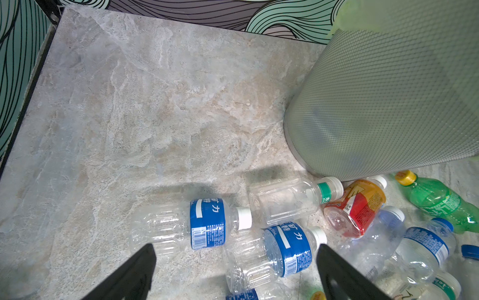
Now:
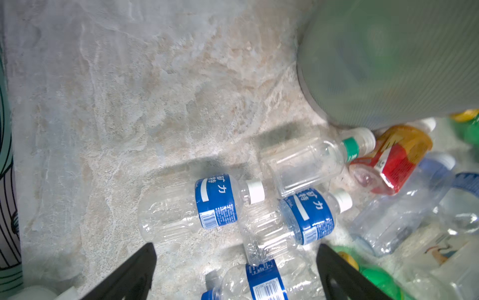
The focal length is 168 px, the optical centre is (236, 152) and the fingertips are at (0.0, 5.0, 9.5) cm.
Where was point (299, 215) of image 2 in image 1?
[282, 243]
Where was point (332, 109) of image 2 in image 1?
[310, 159]
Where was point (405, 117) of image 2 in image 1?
[366, 172]
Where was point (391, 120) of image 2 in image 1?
[355, 174]
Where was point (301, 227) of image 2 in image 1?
[283, 255]
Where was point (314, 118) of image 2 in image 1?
[296, 165]
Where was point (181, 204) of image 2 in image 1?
[174, 219]
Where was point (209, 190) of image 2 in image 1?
[204, 208]
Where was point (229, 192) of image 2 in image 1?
[221, 212]
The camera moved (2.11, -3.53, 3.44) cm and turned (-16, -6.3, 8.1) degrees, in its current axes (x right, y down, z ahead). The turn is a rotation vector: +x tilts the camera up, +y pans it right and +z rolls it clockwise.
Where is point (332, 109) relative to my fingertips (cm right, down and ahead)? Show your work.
In image 1: (310, 159)
Lens distortion: small, but non-square pixels can throw off triangulation
Estimated depth: about 26.1 cm
Right of the camera: about 14.9 cm
Down from the camera: about -6.2 cm
From the fingertips = (right, down, depth) - fingertips = (14.9, -6.2, 26.1) - (0.0, 5.0, 9.5) = (14.9, -11.2, 16.6) cm
Between the fingers? no
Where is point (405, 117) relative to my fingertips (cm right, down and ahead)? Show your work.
In image 1: (366, 172)
Lens distortion: small, but non-square pixels can throw off triangulation
Estimated depth: about 20.4 cm
Right of the camera: about 20.6 cm
Down from the camera: about -4.1 cm
From the fingertips = (right, down, depth) - fingertips = (20.6, -4.1, 20.4) - (0.0, 5.0, 9.5) = (20.6, -9.1, 10.9) cm
Between the fingers? no
